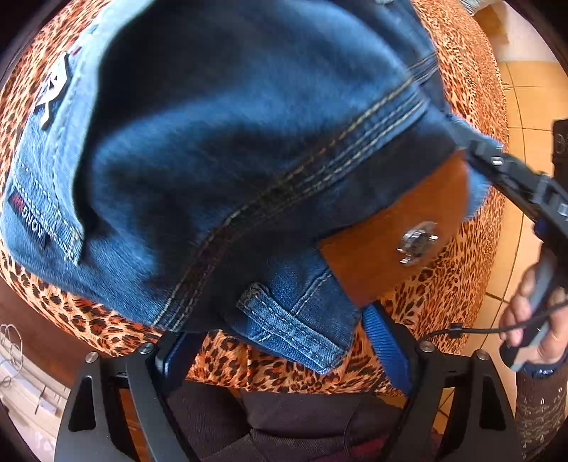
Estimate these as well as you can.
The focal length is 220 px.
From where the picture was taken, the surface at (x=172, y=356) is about 0.074 m away.
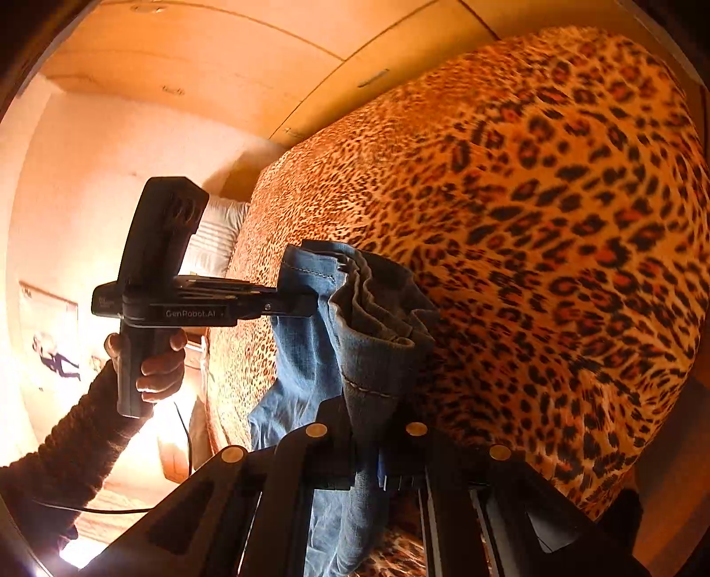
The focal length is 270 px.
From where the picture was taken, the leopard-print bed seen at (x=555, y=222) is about 0.107 m away.
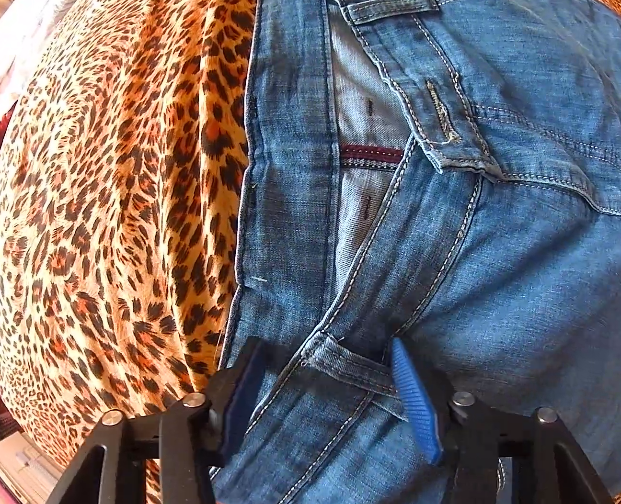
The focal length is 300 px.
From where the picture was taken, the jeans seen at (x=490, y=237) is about 0.088 m away.
